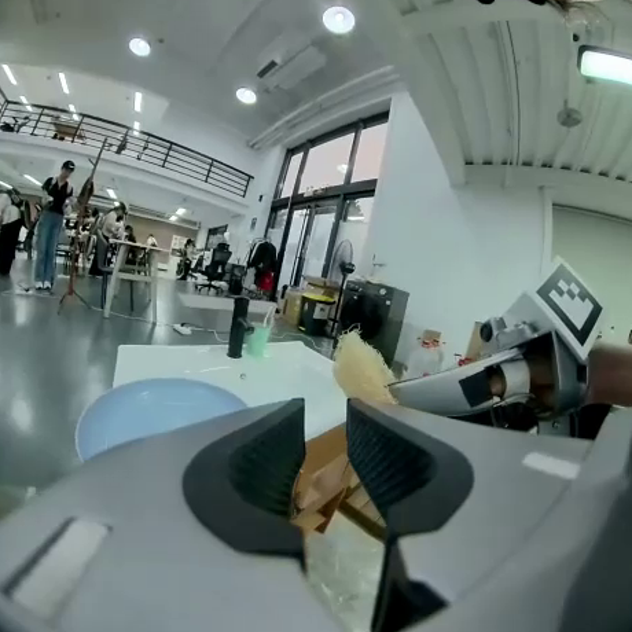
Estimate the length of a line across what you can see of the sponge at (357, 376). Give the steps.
Real size ≈ 3.9 cm
Opposite edges: (340, 388), (382, 360)
Apparent size = sqrt((382 - 340)^2 + (388 - 360)^2) = 50 px
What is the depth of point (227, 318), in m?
2.530
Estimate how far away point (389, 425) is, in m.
0.070
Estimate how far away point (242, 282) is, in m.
4.594
